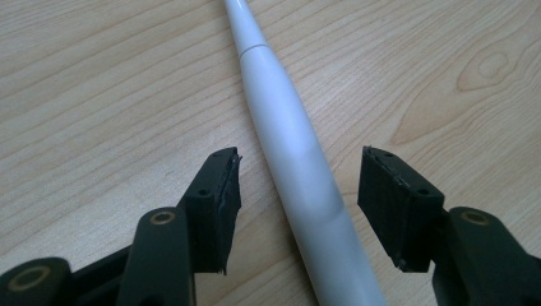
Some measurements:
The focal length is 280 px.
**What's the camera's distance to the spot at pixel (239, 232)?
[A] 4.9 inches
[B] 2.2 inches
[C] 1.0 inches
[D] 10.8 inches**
[A]

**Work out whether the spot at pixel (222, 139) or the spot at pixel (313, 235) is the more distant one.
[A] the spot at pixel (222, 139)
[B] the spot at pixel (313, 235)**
[A]

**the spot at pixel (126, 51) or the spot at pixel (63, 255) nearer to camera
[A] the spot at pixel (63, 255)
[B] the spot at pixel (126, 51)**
[A]

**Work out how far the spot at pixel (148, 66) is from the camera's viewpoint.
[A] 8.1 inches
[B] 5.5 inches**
[B]

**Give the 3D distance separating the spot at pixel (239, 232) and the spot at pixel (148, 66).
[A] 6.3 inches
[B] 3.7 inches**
[B]

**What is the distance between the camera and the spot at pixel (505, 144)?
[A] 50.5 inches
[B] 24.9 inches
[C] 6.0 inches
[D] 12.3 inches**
[C]

